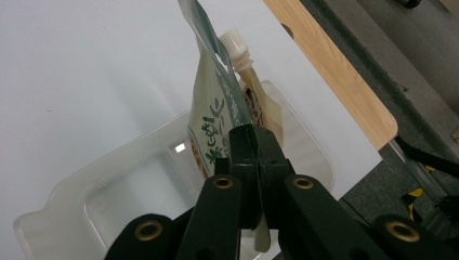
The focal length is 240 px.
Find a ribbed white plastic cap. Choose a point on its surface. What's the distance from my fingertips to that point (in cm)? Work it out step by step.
Where the fingertips would meet: at (247, 143), depth ≈ 11.2 cm
Ribbed white plastic cap: at (232, 40), depth ≈ 15.8 cm
Ahead = object depth - fingertip depth = 15.8 - 11.2 = 4.6 cm
Right of the fingertips ≈ -0.7 cm
Down from the fingertips ≈ -6.7 cm
Total distance = √(ahead² + right² + down²) = √(4.6² + (-0.7)² + (-6.7)²) = 8.2 cm
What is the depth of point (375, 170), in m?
1.061
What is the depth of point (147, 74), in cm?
30.8
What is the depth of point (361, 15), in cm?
134.3
